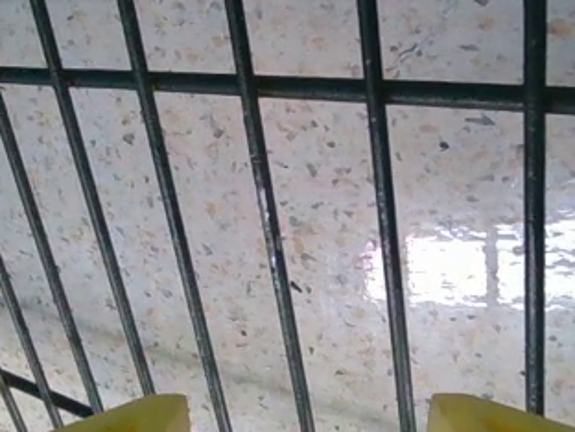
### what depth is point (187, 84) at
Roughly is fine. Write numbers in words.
Fourteen centimetres.

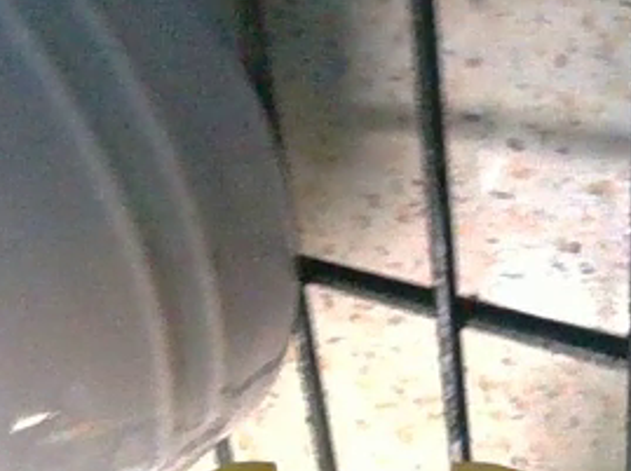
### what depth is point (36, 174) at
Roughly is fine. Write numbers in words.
Eleven centimetres.

